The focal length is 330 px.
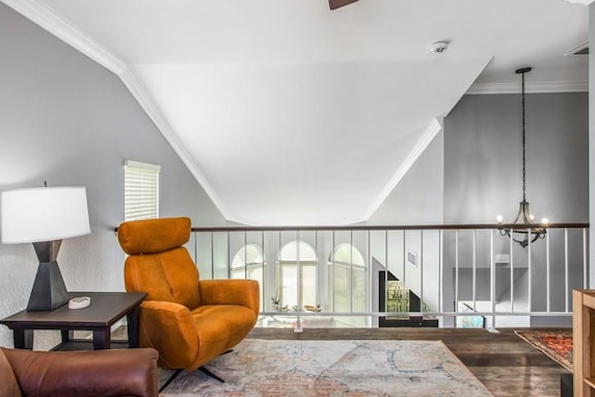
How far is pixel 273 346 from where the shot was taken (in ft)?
8.66

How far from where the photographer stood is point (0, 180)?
189cm

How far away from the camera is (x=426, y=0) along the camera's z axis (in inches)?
80.3

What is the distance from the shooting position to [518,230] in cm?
300

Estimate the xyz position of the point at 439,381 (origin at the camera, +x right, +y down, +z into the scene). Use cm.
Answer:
(94, 121, 211)

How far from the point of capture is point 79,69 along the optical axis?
2.52 metres

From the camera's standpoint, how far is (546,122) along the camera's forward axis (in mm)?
3750

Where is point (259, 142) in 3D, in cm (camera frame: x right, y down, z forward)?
(-46, -68, 398)

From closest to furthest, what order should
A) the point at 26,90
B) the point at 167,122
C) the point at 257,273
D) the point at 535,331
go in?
1. the point at 26,90
2. the point at 535,331
3. the point at 167,122
4. the point at 257,273

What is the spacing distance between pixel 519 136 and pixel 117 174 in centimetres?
431

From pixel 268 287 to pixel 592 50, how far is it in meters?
7.48

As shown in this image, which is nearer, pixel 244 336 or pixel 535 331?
pixel 244 336

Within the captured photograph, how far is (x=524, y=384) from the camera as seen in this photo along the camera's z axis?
208 centimetres

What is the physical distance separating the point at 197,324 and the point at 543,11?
3.11 meters

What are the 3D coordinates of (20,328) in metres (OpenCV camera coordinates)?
(-1.48, 0.69, 1.77)

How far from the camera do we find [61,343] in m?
2.07

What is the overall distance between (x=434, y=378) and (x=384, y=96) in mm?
2542

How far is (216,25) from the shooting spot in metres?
2.35

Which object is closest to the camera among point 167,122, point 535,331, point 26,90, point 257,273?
point 26,90

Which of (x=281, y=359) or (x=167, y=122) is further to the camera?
(x=167, y=122)

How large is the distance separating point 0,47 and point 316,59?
84.8 inches

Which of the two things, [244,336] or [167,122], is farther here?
[167,122]

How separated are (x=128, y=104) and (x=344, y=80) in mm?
2083
